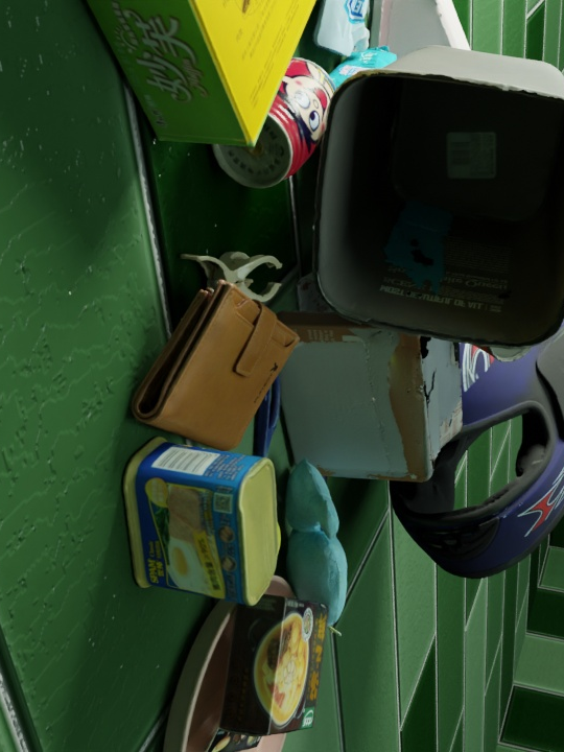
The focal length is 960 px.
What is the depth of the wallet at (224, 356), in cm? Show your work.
Endpoints: (255, 300), (176, 435)
True size ≈ 10.8 cm
Size in the image = √((255 - 176)² + (435 - 300)²) = 156 px
Depth = focal length × true size / size in the image = 960 × 10.8 / 156 = 66.5 cm
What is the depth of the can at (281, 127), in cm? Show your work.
Endpoints: (328, 74), (232, 179)
True size ≈ 10.1 cm
Size in the image = √((328 - 232)² + (179 - 74)²) = 142 px
Depth = focal length × true size / size in the image = 960 × 10.1 / 142 = 68.3 cm
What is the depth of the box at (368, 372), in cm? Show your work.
Endpoints: (314, 277), (315, 466)
True size ≈ 16.8 cm
Size in the image = √((315 - 314)² + (466 - 277)²) = 189 px
Depth = focal length × true size / size in the image = 960 × 16.8 / 189 = 85.3 cm
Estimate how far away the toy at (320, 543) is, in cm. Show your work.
Endpoints: (303, 461), (332, 626)
True size ≈ 15.2 cm
Size in the image = √((332 - 303)² + (626 - 461)²) = 168 px
Depth = focal length × true size / size in the image = 960 × 15.2 / 168 = 86.9 cm
